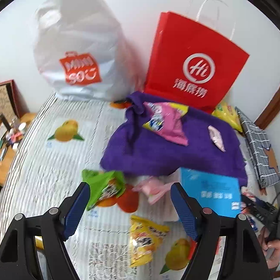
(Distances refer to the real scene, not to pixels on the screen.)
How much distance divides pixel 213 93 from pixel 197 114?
0.08 metres

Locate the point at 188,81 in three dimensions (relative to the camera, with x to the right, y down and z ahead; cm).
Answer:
(12.9, -15.3, 30.6)

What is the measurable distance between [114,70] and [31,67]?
0.39 m

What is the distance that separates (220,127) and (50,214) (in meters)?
0.45

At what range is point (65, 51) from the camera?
0.19 metres

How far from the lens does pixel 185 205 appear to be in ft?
0.26

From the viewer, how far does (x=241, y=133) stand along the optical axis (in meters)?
0.43

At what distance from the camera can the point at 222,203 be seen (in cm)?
17.6

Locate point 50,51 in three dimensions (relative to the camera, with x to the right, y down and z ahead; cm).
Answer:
(-18.6, -19.6, 18.7)

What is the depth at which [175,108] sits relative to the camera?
0.28 metres

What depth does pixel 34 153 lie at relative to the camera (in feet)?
0.70

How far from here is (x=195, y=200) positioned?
0.266 feet

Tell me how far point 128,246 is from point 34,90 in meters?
0.64

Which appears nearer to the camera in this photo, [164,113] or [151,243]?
[151,243]

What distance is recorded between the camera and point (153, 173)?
0.23 metres

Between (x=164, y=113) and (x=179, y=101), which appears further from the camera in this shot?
(x=179, y=101)

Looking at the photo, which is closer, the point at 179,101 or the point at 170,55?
the point at 170,55
